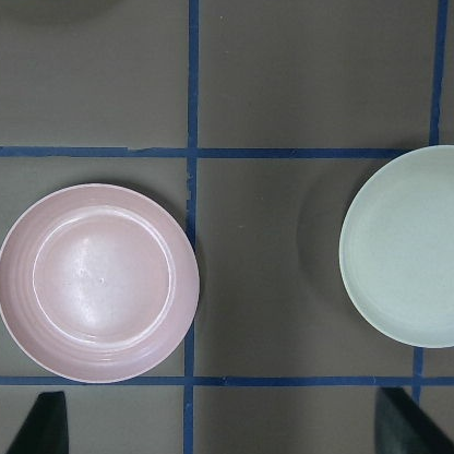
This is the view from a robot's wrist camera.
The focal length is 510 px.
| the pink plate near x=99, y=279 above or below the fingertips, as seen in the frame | above |
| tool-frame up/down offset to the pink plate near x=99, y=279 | down: 4.7 cm |
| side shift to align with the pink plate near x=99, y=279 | left: 9.7 cm |
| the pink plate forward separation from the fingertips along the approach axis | 36.3 cm |
